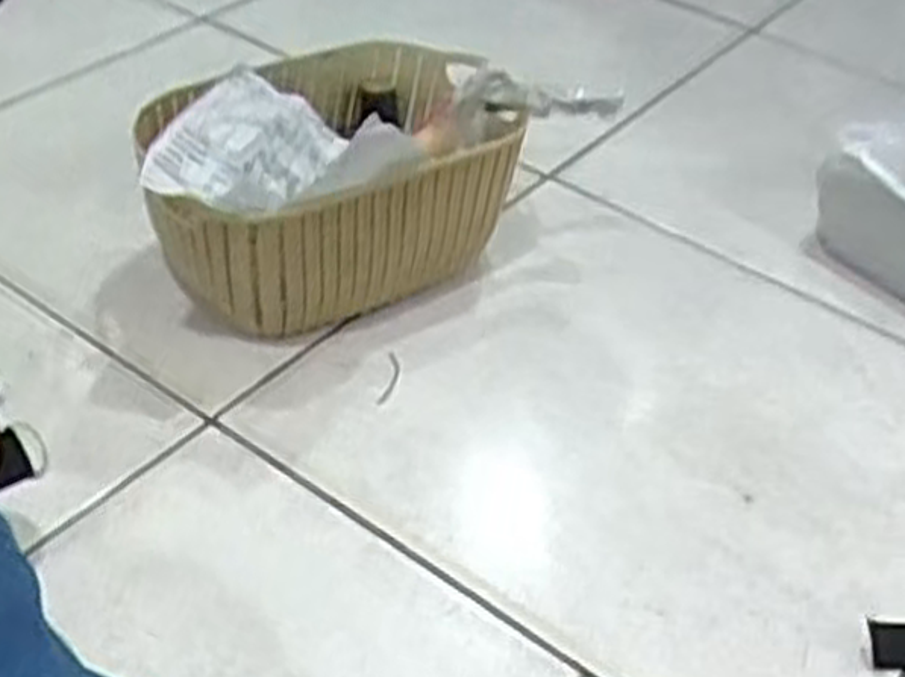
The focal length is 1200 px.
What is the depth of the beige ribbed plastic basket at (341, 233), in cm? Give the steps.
Endpoints: (132, 135), (526, 135)
Actual size ≈ 29.0 cm
Size in the image = 526 − 132 = 394 px
Depth = focal length × actual size / size in the image = 1200 × 29.0 / 394 = 88.3 cm
